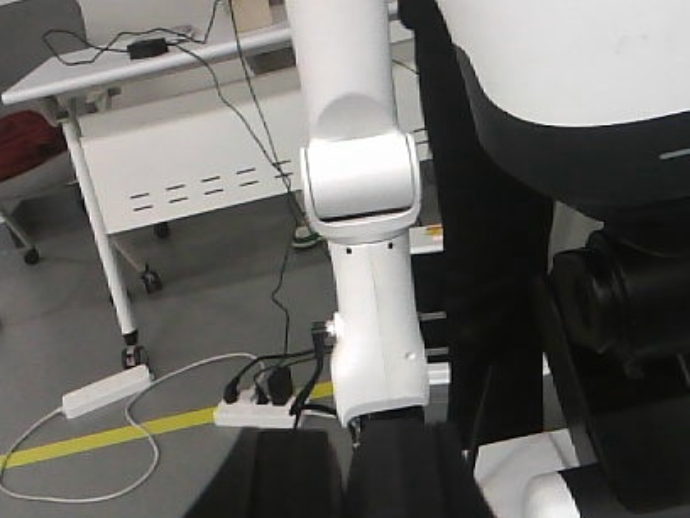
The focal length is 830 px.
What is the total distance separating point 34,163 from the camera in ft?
8.876

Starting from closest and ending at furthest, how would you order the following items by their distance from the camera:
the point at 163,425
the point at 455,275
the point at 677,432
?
the point at 677,432, the point at 455,275, the point at 163,425

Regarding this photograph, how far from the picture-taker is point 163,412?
2.088 m

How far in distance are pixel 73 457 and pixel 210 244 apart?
46.96 inches

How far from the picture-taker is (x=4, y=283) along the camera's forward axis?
3.201 meters

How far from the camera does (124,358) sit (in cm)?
230.7

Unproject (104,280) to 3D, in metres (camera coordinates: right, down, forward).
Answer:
(-0.856, 0.075, 2.972)

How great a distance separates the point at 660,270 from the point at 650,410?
0.886 ft

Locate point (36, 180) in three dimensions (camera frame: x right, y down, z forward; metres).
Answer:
(-0.982, -0.251, 2.671)

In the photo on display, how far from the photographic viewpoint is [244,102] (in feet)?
7.221

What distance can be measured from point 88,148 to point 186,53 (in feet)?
1.360

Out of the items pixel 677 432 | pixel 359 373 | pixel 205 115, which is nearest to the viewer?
pixel 359 373

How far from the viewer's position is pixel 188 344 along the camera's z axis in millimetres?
2390

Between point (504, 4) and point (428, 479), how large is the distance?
20.70 inches

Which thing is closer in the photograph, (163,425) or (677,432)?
(677,432)

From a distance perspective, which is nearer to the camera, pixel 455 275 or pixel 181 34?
pixel 455 275

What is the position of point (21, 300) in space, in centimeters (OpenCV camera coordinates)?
(-115.7, 14.8, 300.0)

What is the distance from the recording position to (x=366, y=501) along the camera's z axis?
3.80 inches

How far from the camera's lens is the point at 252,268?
2778 millimetres

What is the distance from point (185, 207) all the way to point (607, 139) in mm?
1817

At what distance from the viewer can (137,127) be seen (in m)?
2.206

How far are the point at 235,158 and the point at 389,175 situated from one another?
1.613m

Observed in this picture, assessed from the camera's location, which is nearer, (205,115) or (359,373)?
(359,373)
